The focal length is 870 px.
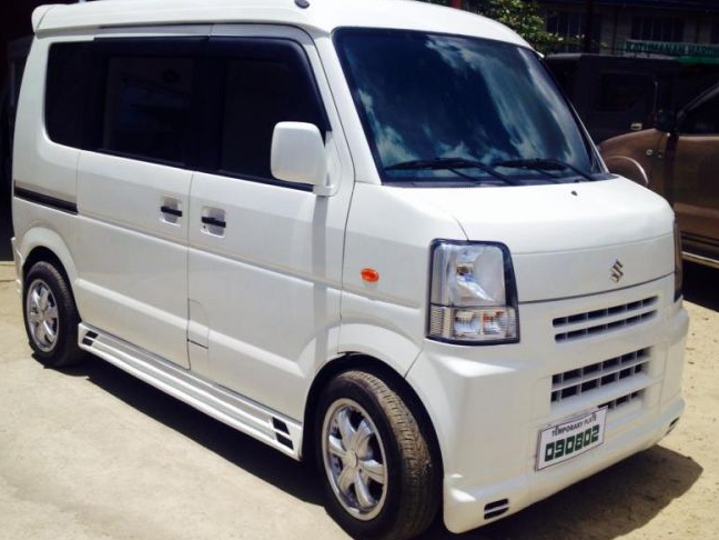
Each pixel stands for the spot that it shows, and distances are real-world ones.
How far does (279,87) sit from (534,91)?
1.27 meters

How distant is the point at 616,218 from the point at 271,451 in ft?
6.86

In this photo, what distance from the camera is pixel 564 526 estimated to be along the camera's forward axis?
3.76 metres

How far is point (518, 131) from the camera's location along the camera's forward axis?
155 inches

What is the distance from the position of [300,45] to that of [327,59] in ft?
0.59

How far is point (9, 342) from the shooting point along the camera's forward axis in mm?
6123

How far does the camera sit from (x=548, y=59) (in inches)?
415

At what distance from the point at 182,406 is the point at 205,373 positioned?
95cm

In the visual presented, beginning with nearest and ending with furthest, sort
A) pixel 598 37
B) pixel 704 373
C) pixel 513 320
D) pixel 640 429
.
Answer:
pixel 513 320
pixel 640 429
pixel 704 373
pixel 598 37

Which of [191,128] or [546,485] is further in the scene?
[191,128]

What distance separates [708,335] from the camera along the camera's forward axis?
6.65 metres

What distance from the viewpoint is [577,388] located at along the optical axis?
341 cm

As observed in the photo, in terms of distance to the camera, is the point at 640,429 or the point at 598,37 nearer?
the point at 640,429

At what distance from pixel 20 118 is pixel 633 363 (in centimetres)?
408

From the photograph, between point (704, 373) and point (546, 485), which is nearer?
point (546, 485)

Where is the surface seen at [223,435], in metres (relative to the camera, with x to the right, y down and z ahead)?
(-0.73, 0.89, 4.64)

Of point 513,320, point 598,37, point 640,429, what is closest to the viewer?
point 513,320

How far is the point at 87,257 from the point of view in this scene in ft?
16.3

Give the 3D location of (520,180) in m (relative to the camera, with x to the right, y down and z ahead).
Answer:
(0.68, -0.37, 3.64)

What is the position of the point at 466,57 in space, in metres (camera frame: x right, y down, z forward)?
(0.49, -0.98, 4.01)

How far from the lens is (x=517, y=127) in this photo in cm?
394

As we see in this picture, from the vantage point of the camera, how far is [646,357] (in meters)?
3.72

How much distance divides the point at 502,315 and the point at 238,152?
152cm
